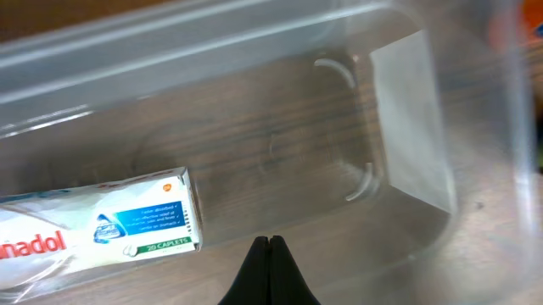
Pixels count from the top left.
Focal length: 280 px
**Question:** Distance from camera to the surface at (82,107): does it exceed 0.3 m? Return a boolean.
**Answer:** false

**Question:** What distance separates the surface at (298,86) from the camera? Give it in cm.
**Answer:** 18.7

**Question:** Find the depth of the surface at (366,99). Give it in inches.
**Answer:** 7.6

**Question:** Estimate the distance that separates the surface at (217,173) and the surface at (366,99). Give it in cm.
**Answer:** 11.5

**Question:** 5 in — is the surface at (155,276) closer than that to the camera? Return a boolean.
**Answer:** false

